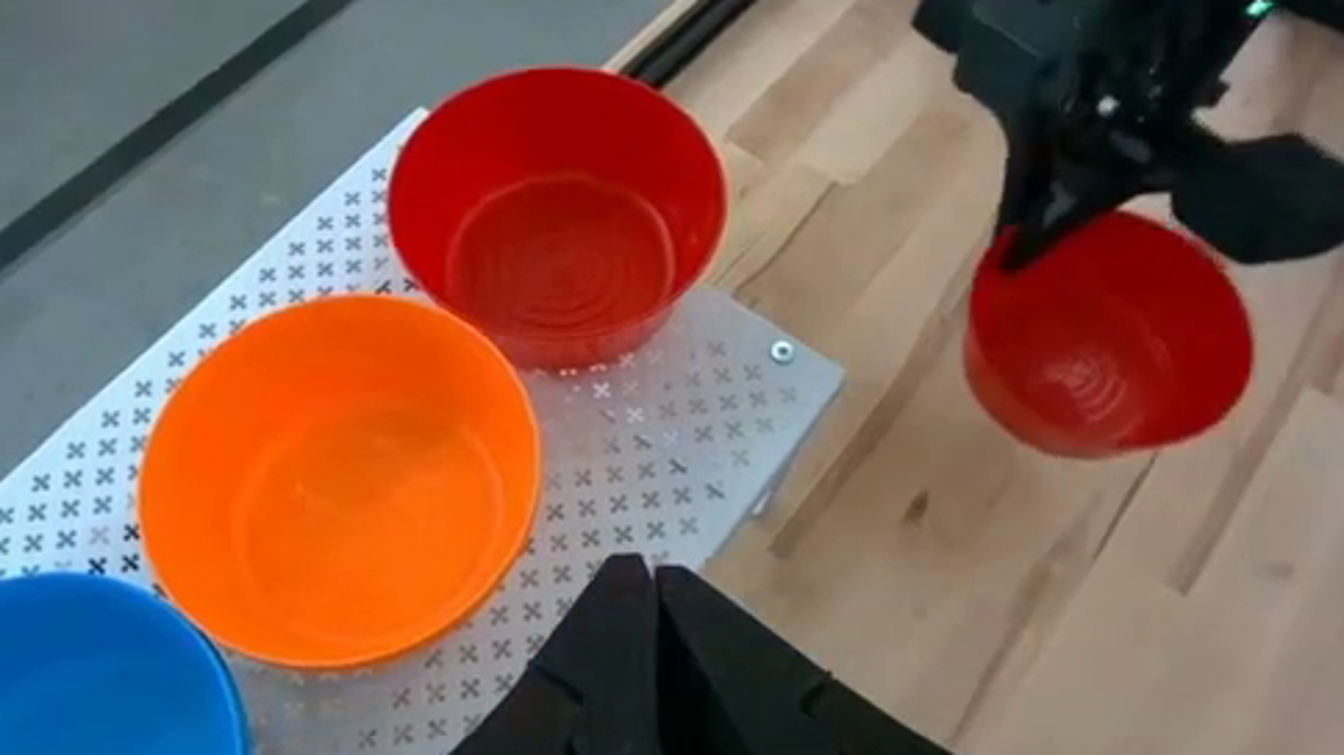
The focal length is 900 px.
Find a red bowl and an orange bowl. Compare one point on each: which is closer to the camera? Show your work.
Red bowl: pixel (556, 201), depth ≈ 36.3 cm
Orange bowl: pixel (340, 476), depth ≈ 30.9 cm
Comparison: 30.9 < 36.3
Closer to the camera: orange bowl
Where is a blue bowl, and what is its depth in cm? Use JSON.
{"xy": [51, 689], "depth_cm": 27.7}
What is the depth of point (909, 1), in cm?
61.3
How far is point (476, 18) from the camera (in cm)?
180.5
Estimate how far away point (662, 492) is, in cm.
31.8
